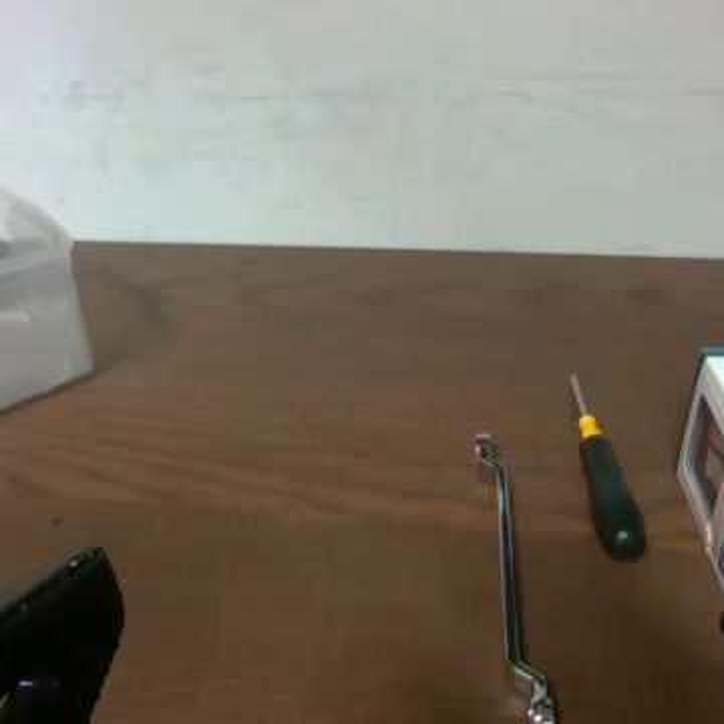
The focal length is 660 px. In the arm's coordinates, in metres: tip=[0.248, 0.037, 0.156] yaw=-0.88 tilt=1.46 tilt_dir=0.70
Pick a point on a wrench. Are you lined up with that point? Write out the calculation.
Wrench: at (531, 682)
Spot straight below the gripper: below the picture
Offset right in the picture: about 0.037 m
Offset up in the picture: about 0.087 m
Picture right, in the arm's axes = (cos(yaw), sin(yaw)) = (cos(-0.88), sin(-0.88)) = (0.637, -0.771)
Picture up, in the arm's axes = (-sin(yaw), cos(yaw)) = (0.771, 0.637)
Move = offset right * picture right + offset up * picture up = 0.037 * (0.637, -0.771) + 0.087 * (0.771, 0.637) = (0.091, 0.027) m
Target = tip + move = (0.248, 0.037) + (0.091, 0.027) = (0.339, 0.064) m
Length of the move = sqrt(0.091^2 + 0.027^2) = 0.095 m
Lined up (within 0.02 m)? 0.095 >= 0.02, so no
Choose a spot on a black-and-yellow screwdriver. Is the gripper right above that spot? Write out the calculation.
Black-and-yellow screwdriver: at (616, 513)
Spot straight below the gripper: below the picture
Offset right in the picture: about 0.087 m
Offset up in the picture: about 0.162 m
Picture right, in the arm's axes = (cos(yaw), sin(yaw)) = (cos(-0.88), sin(-0.88)) = (0.637, -0.771)
Picture up, in the arm's axes = (-sin(yaw), cos(yaw)) = (0.771, 0.637)
Move = offset right * picture right + offset up * picture up = 0.087 * (0.637, -0.771) + 0.162 * (0.771, 0.637) = (0.180, 0.036) m
Target = tip + move = (0.248, 0.037) + (0.180, 0.036) = (0.428, 0.073) m
Length of the move = sqrt(0.180^2 + 0.036^2) = 0.184 m
Lined up (within 0.02 m)? 0.184 >= 0.02, so no
